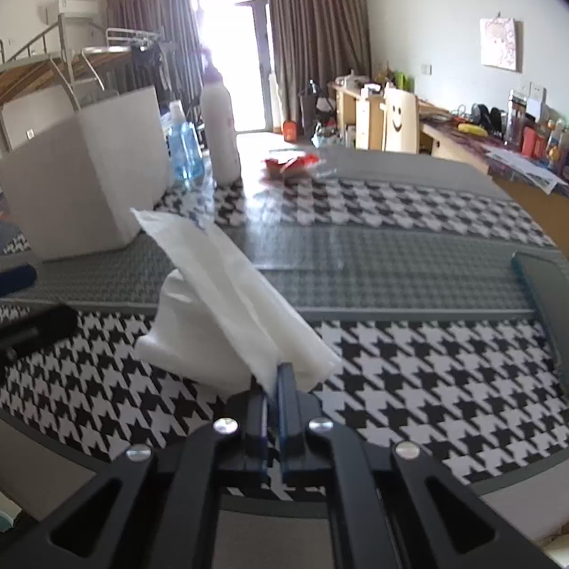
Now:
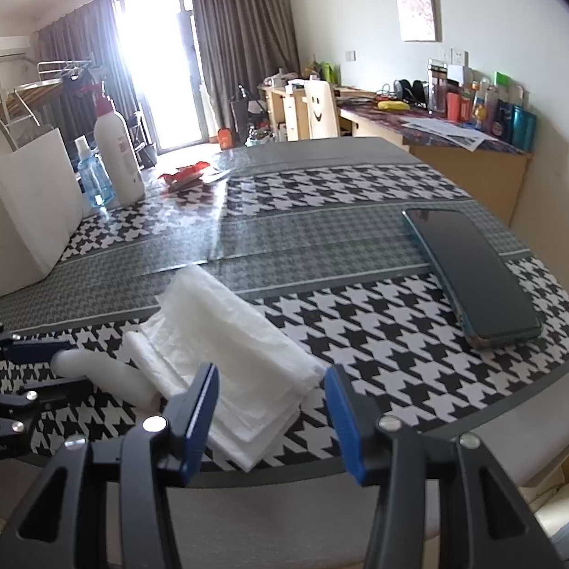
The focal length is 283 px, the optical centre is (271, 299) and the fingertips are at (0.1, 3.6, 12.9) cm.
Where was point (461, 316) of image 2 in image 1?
[561, 365]
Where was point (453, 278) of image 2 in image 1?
[552, 329]
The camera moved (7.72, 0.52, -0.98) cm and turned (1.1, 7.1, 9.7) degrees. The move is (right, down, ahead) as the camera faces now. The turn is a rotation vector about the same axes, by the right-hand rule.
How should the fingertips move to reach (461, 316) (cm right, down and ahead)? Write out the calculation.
In image 1: (561, 365)
Lens distortion: too large to triangulate
Depth by eye ≈ 15.4 cm
Right of the camera ≈ 12.4 cm
Down from the camera ≈ 1.1 cm
Offset = (right, down, depth) - fingertips = (12.4, 1.1, 15.4) - (0.1, 3.6, 12.9) = (12.3, -2.5, 2.5) cm
Between the fingers? no
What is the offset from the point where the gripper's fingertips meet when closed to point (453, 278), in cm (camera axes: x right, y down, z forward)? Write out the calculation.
In image 1: (552, 329)
Lens distortion: too large to triangulate
Depth by eye ≈ 17.4 cm
Right of the camera ≈ 13.2 cm
Down from the camera ≈ -1.5 cm
Offset = (right, down, depth) - fingertips = (13.2, -1.5, 17.4) - (0.1, 3.6, 12.9) = (13.1, -5.1, 4.5) cm
Between the fingers? no
